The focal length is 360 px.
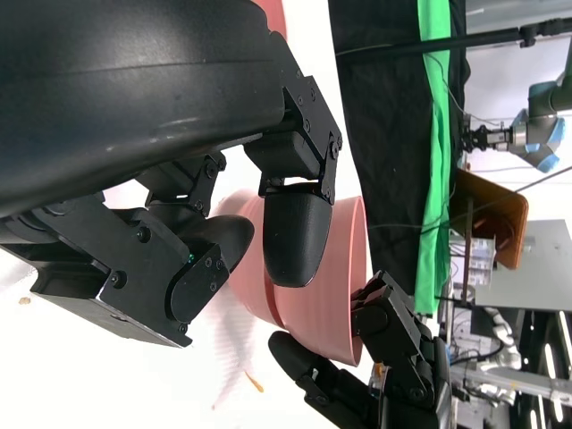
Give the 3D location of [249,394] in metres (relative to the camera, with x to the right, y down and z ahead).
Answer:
(-0.039, 0.171, 0.334)

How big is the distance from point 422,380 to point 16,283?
8.26 inches

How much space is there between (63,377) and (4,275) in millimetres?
61

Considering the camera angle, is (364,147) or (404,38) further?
(364,147)

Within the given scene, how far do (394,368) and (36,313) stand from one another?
0.186 m

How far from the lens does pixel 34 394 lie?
164mm

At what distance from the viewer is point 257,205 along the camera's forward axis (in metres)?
0.252

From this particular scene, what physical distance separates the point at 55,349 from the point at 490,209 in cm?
115.1

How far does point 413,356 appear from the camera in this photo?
0.201 metres

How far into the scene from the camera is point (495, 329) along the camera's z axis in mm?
2243

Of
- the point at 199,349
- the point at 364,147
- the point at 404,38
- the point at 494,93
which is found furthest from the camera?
the point at 494,93

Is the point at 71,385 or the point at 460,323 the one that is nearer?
the point at 71,385

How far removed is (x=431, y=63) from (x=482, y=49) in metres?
0.816

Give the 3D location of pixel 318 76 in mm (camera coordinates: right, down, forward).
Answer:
(36, -177, 452)

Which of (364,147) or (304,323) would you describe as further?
(364,147)

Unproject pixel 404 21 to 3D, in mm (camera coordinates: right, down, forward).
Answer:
(229, -391, 709)

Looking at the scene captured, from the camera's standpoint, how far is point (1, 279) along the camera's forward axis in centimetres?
15.1

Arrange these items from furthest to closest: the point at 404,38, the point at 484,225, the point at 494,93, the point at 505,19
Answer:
the point at 494,93 → the point at 505,19 → the point at 484,225 → the point at 404,38

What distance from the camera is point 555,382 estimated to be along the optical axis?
2.224 meters

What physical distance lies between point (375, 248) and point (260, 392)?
72.9cm

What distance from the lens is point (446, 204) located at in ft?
3.353

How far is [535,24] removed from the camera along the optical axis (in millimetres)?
618

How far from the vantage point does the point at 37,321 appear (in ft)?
0.538
